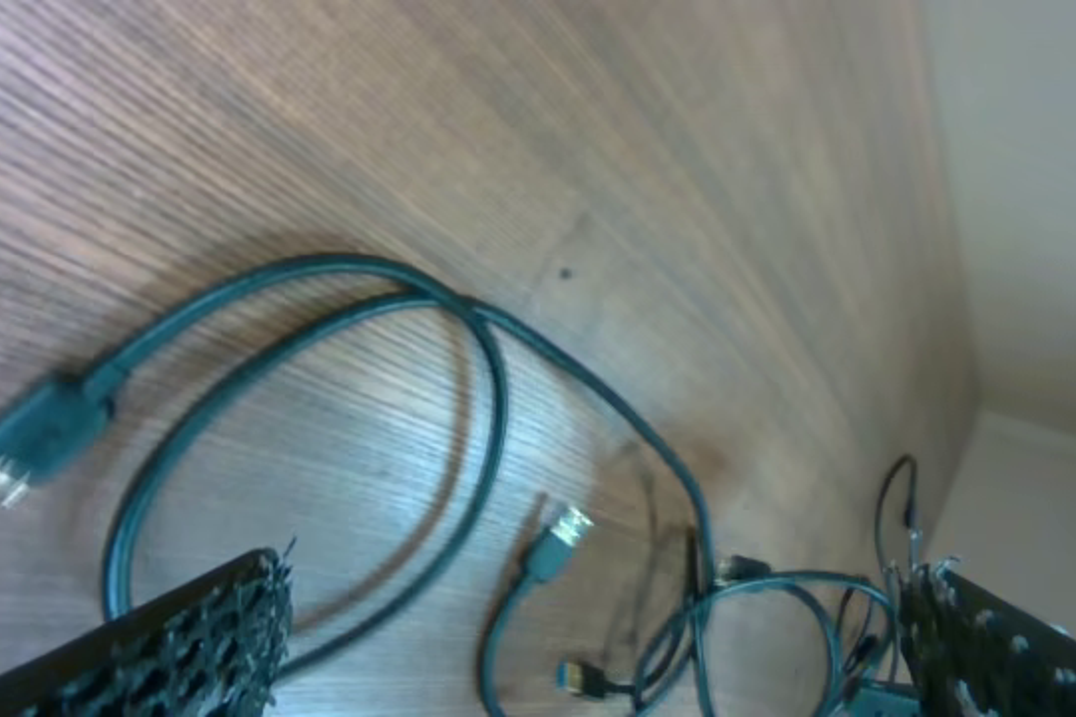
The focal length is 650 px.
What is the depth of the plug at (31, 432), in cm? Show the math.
Physical span ≈ 1.6 cm
Edges: (10, 406), (60, 468)
Apparent span = sqrt((60 - 10)^2 + (468 - 406)^2) = 80 px
Distance = focal length * physical span / apparent span = 650 * 1.6 / 80 = 13.0 cm
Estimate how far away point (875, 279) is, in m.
0.496
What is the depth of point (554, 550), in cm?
27.2
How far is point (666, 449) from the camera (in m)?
0.324
